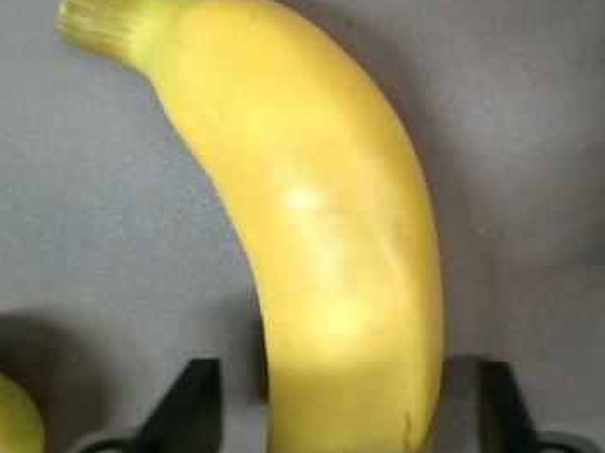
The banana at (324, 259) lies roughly 62 millimetres from the fingertips.
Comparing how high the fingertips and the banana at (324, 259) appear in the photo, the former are lower.
